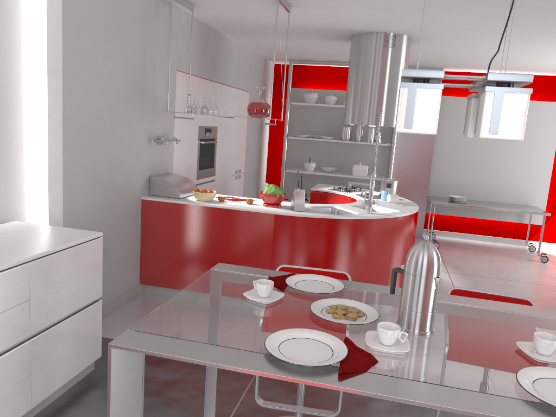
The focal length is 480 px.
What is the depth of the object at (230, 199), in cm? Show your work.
Edge pixels: (216, 197), (247, 199)
Real span ≈ 28.1 cm
Apparent span = √((247 - 216)² + (199 - 197)²) = 31 px
Distance from the camera = focal length × real span / apparent span = 480 × 28.1 / 31 = 435.1 cm
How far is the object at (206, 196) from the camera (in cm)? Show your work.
Edge pixels: (193, 194), (215, 195)
Real span ≈ 19.6 cm
Apparent span = √((215 - 193)² + (195 - 194)²) = 22 px
Distance from the camera = focal length × real span / apparent span = 480 × 19.6 / 22 = 427.6 cm
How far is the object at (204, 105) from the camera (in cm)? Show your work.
Edge pixels: (204, 97), (204, 114)
Real span ≈ 14.8 cm
Apparent span = 114 - 97 = 17 px
Distance from the camera = focal length × real span / apparent span = 480 × 14.8 / 17 = 417.9 cm
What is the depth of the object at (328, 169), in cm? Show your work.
Edge pixels: (320, 167), (337, 168)
Real span ≈ 25.7 cm
Apparent span = √((337 - 320)² + (168 - 167)²) = 17 px
Distance from the camera = focal length × real span / apparent span = 480 × 25.7 / 17 = 725.6 cm
